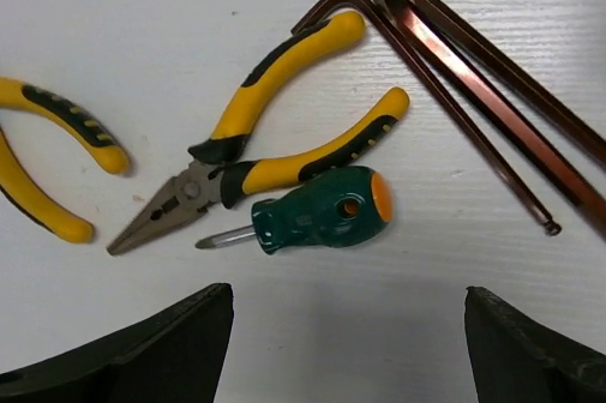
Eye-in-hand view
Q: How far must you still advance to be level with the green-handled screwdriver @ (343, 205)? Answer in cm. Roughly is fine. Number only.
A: 5
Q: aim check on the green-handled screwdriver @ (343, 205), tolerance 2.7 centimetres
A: Yes.
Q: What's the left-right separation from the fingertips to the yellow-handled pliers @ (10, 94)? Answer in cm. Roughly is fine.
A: left 16
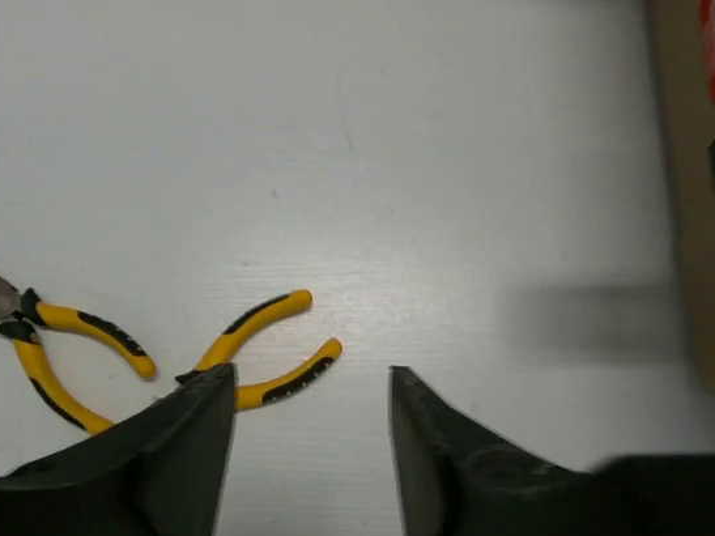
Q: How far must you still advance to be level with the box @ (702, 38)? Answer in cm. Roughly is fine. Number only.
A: 25
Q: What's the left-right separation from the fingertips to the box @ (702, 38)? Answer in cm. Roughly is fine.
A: right 24
